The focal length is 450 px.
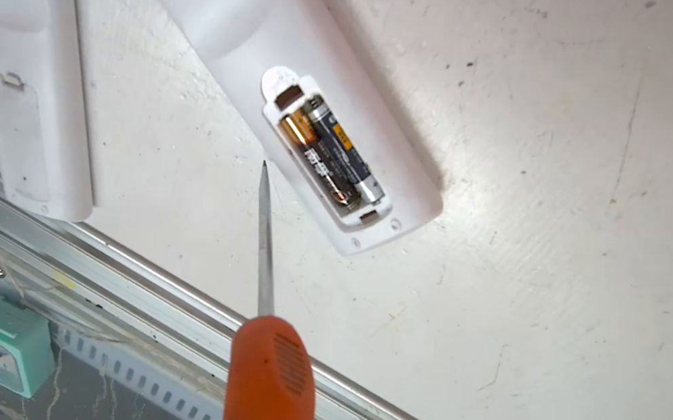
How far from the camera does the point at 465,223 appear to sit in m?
0.21

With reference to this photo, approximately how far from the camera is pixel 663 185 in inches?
7.25

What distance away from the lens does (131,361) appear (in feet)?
1.01

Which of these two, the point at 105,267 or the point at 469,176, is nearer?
the point at 469,176

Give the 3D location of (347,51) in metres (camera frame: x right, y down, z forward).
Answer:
(0.003, -0.053, 0.168)

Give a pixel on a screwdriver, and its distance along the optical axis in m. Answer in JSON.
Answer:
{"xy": [270, 394], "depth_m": 0.094}

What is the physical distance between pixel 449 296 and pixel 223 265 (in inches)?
4.72

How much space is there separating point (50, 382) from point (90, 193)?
213mm

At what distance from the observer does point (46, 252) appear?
27.2 cm

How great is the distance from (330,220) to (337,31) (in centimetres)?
7.0

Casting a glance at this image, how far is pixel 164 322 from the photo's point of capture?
28.2 cm

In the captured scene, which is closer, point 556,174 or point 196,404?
point 556,174

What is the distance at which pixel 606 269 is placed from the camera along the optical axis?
20.6 cm

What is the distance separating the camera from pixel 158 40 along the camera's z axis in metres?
0.19

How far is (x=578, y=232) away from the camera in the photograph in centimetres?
20.0

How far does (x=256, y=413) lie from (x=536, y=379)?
0.20 metres

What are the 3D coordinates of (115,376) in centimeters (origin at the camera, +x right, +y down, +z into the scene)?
(-16.9, 12.0, 32.2)

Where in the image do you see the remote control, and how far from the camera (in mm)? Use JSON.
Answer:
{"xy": [248, 9], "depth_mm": 157}

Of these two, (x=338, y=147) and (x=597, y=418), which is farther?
(x=597, y=418)
